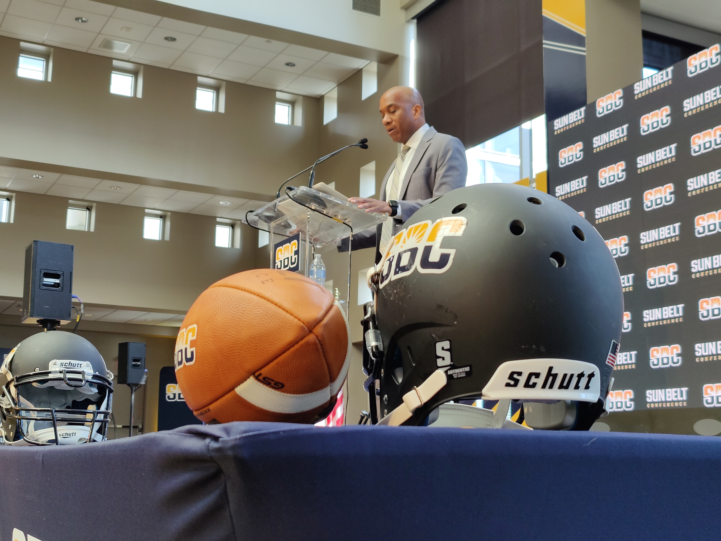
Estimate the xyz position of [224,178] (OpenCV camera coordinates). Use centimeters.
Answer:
(-210, -141, 1047)

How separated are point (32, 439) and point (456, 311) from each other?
172 cm

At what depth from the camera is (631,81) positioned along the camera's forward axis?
6445 mm

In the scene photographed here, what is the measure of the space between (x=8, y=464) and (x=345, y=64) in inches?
380

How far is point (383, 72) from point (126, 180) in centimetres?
409

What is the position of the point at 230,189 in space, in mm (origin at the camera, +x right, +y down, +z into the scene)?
(-2009, -1249, 10539)

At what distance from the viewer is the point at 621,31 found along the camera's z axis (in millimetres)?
6504

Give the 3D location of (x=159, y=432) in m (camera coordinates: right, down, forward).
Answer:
(-0.16, 0.13, 0.53)

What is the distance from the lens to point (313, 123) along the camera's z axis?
1141 centimetres

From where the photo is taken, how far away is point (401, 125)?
2605mm

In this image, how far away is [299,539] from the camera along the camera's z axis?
1.57 ft

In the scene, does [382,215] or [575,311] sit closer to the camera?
[575,311]

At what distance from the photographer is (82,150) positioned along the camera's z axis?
31.6ft

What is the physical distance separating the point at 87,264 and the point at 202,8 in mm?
5369

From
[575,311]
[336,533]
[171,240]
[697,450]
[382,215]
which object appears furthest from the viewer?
[171,240]

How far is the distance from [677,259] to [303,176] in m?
7.59

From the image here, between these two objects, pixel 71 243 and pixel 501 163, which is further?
pixel 71 243

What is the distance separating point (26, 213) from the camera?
11.2 meters

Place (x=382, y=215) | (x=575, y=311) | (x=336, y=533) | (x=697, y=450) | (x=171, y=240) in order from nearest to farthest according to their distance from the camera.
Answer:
(x=336, y=533)
(x=697, y=450)
(x=575, y=311)
(x=382, y=215)
(x=171, y=240)

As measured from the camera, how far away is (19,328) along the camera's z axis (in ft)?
45.7

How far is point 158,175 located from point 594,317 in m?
9.69

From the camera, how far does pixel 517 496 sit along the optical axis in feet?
1.85

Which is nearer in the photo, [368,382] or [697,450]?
[697,450]
